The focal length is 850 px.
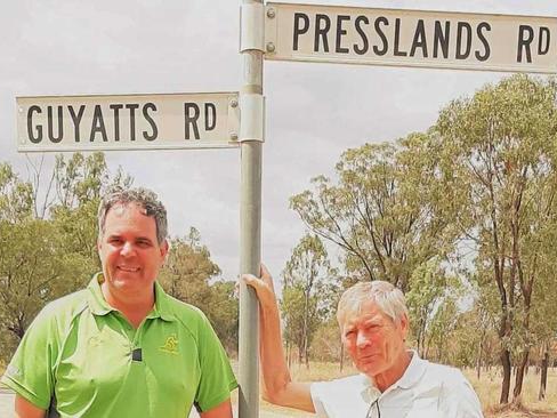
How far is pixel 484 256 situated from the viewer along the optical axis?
23.3m

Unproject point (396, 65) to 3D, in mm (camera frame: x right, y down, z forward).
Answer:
(396, -480, 2852)

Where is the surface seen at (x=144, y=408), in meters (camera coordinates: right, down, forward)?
(-0.38, 0.56, 2.40)

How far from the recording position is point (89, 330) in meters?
2.45

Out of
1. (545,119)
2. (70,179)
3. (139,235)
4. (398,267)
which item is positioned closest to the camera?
(139,235)

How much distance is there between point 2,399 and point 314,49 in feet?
77.4

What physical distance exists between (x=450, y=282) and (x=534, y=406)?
4260 mm

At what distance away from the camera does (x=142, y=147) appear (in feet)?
9.26

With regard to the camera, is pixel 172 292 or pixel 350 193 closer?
pixel 350 193

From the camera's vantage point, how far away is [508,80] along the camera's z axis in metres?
22.2

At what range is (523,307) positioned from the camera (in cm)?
2286

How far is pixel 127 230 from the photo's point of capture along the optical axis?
2.44 m

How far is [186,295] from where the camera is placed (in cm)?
4363

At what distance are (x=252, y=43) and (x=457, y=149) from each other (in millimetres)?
20347

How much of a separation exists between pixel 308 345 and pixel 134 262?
36.6 meters

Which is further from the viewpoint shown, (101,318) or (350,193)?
(350,193)

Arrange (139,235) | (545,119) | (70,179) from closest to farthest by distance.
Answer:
1. (139,235)
2. (545,119)
3. (70,179)

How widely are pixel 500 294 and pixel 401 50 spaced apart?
21528 millimetres

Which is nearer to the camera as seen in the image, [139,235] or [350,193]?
[139,235]

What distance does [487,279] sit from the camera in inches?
955

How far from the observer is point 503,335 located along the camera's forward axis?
2314 cm

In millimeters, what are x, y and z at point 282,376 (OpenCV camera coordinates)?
(13, 547, 2774)

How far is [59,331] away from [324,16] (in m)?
1.33
